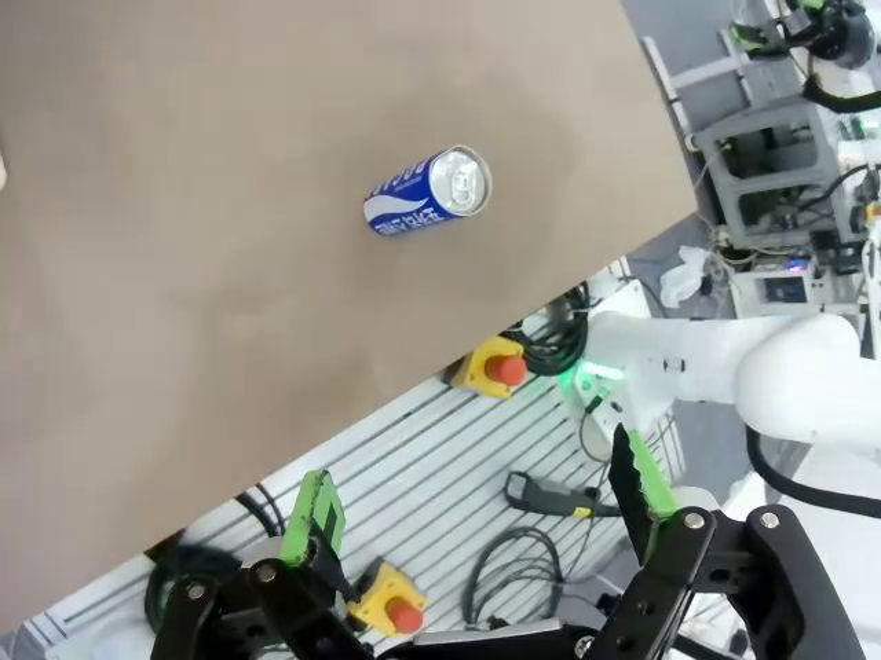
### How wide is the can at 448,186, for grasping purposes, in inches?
approx. 1.9 in

